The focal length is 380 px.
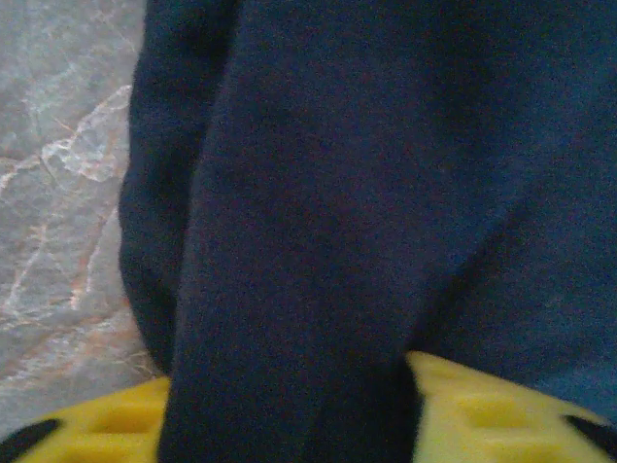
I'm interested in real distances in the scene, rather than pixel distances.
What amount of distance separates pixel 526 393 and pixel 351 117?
0.061 meters

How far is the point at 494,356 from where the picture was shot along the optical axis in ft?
0.308

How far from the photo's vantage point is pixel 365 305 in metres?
0.080

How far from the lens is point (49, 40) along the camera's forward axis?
2.60 inches

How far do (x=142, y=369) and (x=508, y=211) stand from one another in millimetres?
92

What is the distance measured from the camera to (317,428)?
7.9 cm

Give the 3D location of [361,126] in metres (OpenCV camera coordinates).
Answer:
(0.010, -0.020, 0.075)

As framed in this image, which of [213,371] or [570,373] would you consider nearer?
[213,371]

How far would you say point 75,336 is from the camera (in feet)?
0.270

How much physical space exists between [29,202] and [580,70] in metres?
0.117

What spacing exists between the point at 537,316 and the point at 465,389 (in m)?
0.035

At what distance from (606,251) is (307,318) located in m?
0.077

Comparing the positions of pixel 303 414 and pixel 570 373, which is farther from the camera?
pixel 570 373

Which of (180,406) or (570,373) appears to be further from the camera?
(570,373)

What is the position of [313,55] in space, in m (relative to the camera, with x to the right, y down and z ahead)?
(0.001, -0.032, 0.070)

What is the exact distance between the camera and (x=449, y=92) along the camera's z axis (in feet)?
0.265

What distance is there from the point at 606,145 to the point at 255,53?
0.081 meters

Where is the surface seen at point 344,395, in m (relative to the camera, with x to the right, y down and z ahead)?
(0.008, 0.035, 0.081)

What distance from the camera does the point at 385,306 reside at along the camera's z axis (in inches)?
3.20

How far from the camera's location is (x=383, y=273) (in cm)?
8.0

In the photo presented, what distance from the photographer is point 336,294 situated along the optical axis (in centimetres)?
7.8
